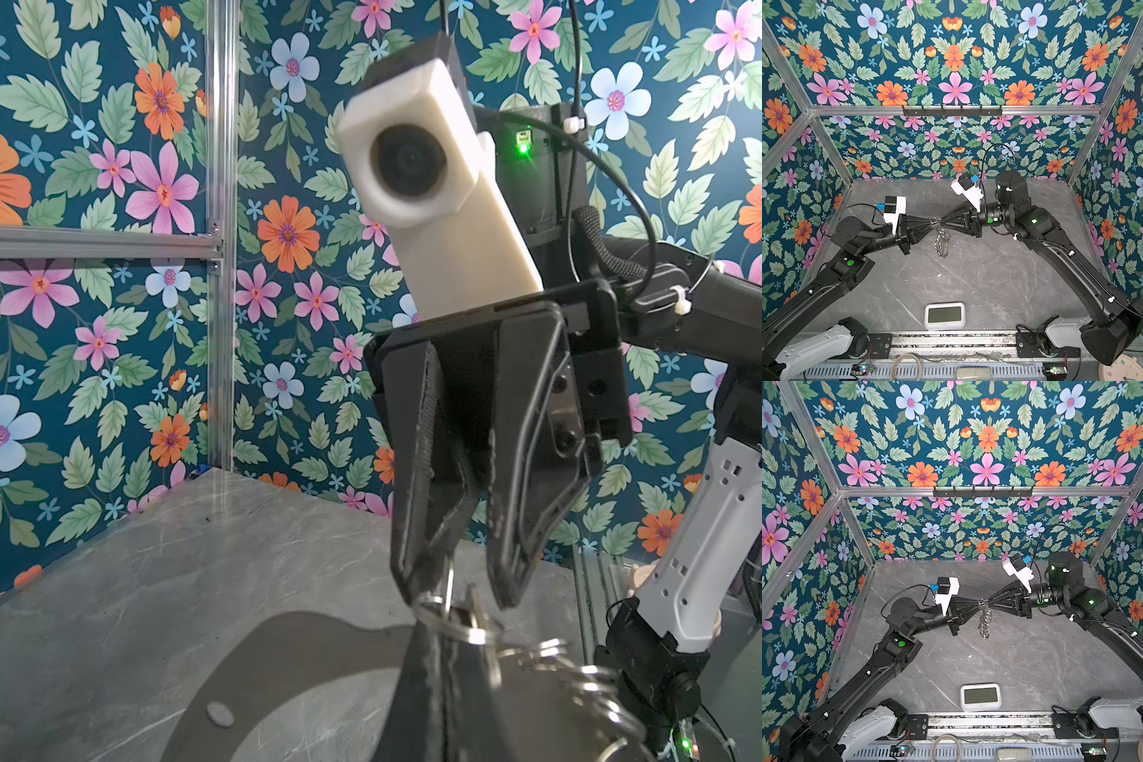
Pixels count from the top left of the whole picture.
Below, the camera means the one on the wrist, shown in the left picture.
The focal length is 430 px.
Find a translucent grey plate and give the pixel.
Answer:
(285,658)

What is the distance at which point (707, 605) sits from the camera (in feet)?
1.215

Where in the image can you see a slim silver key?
(473, 604)

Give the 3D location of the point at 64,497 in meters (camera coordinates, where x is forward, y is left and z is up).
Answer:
(0.667, 0.431, -0.152)

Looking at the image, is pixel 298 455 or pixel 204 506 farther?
pixel 298 455

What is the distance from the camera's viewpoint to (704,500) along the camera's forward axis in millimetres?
372

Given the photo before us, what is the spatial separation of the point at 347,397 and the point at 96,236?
0.424 m

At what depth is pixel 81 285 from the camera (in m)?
0.634

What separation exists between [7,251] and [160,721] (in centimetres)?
48.1

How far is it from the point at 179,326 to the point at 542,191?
0.727 m

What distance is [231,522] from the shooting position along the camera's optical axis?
74.6 centimetres

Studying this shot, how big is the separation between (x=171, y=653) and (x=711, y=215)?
0.877m

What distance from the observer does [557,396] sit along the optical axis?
133mm

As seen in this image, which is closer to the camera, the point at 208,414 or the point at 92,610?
the point at 92,610

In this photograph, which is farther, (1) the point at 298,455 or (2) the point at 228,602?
(1) the point at 298,455

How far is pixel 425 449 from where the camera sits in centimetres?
13.0

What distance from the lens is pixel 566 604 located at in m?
0.612

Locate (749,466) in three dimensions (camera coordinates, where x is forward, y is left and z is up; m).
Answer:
(0.341, -0.340, -0.073)

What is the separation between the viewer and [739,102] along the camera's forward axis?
50.8 centimetres
